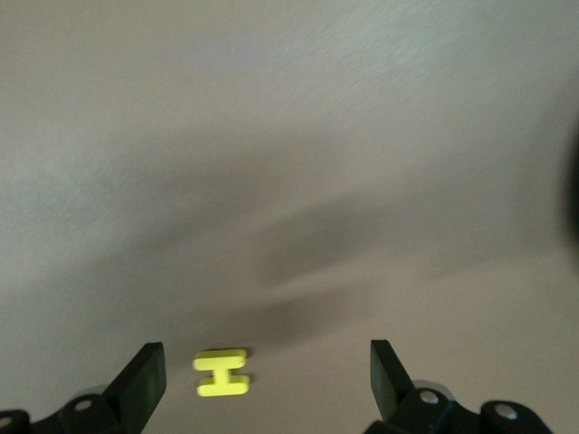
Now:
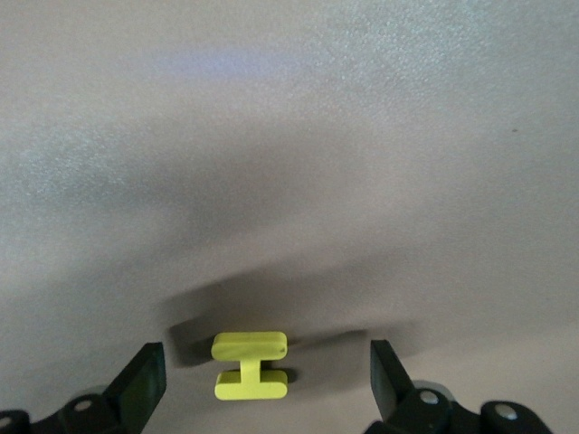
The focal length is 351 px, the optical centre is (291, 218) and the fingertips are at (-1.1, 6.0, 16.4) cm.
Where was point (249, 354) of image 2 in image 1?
[219, 365]
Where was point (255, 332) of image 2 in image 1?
[224, 349]
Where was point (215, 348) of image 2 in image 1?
[196, 362]
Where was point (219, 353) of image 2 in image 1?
[198, 365]
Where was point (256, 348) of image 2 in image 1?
[223, 361]
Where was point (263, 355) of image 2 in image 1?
[229, 366]
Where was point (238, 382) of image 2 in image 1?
[213, 384]
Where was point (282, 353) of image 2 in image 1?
[242, 363]
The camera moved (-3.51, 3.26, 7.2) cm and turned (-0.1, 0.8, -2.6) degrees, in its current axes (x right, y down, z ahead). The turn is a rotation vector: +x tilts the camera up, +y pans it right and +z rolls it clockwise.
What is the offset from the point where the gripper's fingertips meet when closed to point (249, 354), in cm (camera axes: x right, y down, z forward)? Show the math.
Same point in image 1: (219, 365)
Lens distortion: small
Without the rotation = (219, 365) rotated by (0.1, -0.8, 2.6) degrees = (207, 361)
Parallax in x = 207 - 249 = -42 px
Pixels from centre = 207 - 291 = -84 px
Depth = (focal length × move right - pixels from centre × move ahead) / parallax = (351 × (-3.51) - (-84) × 7.2) / (-42) = (-1232.01 - (-604.8)) / (-42) = -627.21 / (-42) = 14.9 cm
Right of the camera = (x - centre x) × depth / focal length = (249 - 291) × 14.9 / 351 = -1.8 cm
Down from the camera = (y - centre y) × depth / focal length = (354 - 218) × 14.9 / 351 = 5.8 cm
Offset = (right, down, depth) - fingertips = (-1.8, 5.8, 14.9) - (-1.1, 6.0, 16.4) = (-0.7, -0.2, -1.5) cm
Is that point where the fingertips would close? yes
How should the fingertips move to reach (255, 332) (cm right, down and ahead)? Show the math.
Same point in image 1: (224, 349)
Lens distortion: small
Without the rotation = (224, 349) rotated by (0.1, -0.8, 2.6) degrees = (213, 345)
Parallax in x = 213 - 255 = -42 px
Pixels from centre = 213 - 291 = -78 px
Depth = (focal length × move right - pixels from centre × move ahead) / parallax = (351 × (-3.51) - (-78) × 7.2) / (-42) = (-1232.01 - (-561.6)) / (-42) = -670.41 / (-42) = 16.0 cm
Right of the camera = (x - centre x) × depth / focal length = (255 - 291) × 16.0 / 351 = -1.6 cm
Down from the camera = (y - centre y) × depth / focal length = (332 - 218) × 16.0 / 351 = 5.2 cm
Offset = (right, down, depth) - fingertips = (-1.6, 5.2, 16.0) - (-1.1, 6.0, 16.4) = (-0.5, -0.8, -0.4) cm
Is that point where the fingertips would close? yes
